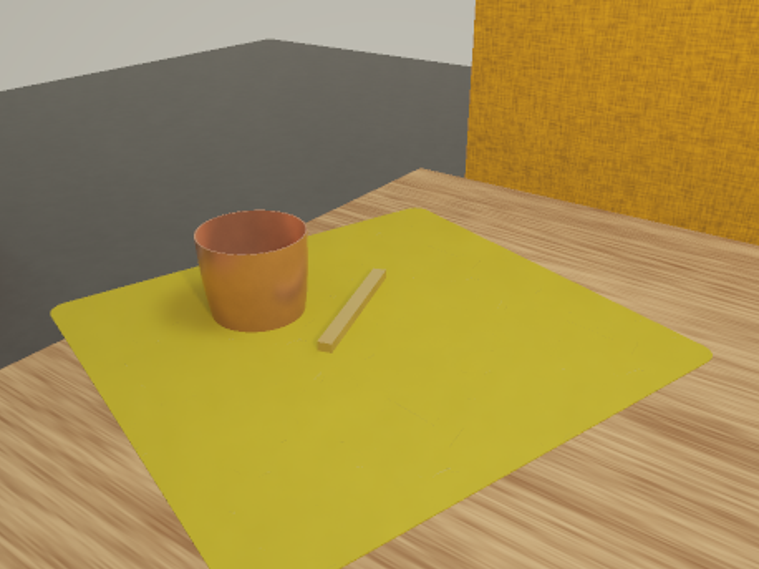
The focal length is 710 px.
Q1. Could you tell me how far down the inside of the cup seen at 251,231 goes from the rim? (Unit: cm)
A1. 7.2

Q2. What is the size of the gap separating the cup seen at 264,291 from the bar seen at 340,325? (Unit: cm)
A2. 3.4

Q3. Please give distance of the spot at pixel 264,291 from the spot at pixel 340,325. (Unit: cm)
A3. 6.9

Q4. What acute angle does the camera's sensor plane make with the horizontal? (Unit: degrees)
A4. 62

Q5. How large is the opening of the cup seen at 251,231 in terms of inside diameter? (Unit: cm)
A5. 9.1

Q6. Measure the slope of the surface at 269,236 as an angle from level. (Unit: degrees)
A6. 88

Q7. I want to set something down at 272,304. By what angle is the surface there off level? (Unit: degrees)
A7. 84

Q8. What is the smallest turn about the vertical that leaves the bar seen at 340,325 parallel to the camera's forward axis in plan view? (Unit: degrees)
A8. 19

